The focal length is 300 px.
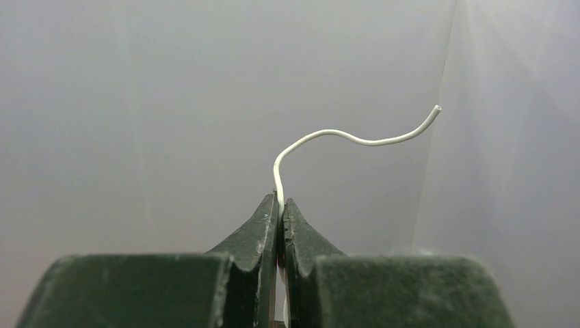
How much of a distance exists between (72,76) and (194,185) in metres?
0.306

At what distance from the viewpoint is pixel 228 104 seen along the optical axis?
2.119ft

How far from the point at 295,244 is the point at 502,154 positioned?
836mm

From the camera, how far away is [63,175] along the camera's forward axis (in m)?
0.560

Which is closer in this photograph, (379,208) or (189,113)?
(189,113)

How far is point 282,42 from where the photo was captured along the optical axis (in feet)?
2.135

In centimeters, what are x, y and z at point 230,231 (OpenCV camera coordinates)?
(-13.5, 16.1, 74.1)

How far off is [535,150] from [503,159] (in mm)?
73

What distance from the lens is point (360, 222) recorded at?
90.4 cm

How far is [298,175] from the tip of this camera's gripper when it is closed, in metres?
0.618

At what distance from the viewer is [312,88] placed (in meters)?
0.714

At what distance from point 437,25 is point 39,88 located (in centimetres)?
93.0

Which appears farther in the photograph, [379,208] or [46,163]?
[379,208]

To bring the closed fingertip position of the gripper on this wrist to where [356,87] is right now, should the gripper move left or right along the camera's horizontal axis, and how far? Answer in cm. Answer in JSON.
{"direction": "right", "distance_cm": 18.8}

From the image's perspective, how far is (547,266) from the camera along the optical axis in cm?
66.1

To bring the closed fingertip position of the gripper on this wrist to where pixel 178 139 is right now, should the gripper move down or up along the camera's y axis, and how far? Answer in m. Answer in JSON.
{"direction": "up", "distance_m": 0.075}

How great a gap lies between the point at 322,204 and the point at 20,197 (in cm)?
66.1

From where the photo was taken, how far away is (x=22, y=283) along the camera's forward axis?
0.585 m

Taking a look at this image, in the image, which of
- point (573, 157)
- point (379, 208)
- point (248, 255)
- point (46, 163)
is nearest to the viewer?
point (248, 255)

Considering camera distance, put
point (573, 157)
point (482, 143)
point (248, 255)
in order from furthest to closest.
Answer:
point (482, 143)
point (573, 157)
point (248, 255)

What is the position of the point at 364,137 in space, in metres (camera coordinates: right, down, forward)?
(0.222, -0.081, 0.821)

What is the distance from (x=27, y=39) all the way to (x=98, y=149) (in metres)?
0.207

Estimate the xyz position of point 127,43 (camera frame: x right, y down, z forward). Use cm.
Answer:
(-28.9, -22.7, 53.8)

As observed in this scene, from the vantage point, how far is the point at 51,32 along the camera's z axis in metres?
0.490

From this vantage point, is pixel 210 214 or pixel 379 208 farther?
pixel 379 208

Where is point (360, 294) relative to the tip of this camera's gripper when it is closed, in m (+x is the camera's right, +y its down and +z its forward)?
(0.010, -0.004, -0.118)

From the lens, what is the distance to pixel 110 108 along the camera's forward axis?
22.00 inches
